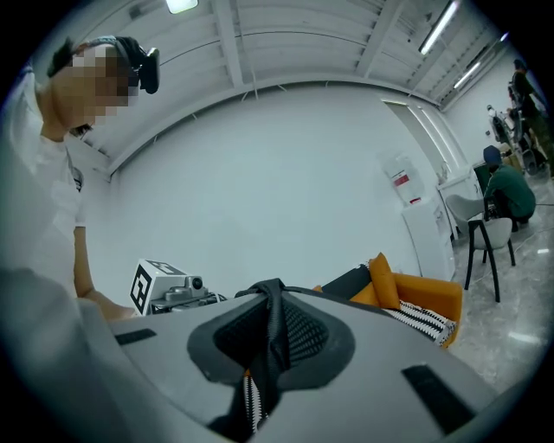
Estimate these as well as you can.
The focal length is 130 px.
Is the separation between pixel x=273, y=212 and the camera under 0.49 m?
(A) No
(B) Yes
(A)
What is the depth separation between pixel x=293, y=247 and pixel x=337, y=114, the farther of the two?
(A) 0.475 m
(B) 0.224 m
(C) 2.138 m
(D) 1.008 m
(B)
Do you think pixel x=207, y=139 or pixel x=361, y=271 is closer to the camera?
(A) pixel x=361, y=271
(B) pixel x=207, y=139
(A)
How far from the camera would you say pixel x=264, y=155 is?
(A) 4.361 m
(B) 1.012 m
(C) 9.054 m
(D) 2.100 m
(B)
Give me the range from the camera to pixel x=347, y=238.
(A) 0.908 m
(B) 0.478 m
(A)
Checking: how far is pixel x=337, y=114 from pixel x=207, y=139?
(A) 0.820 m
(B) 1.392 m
(B)
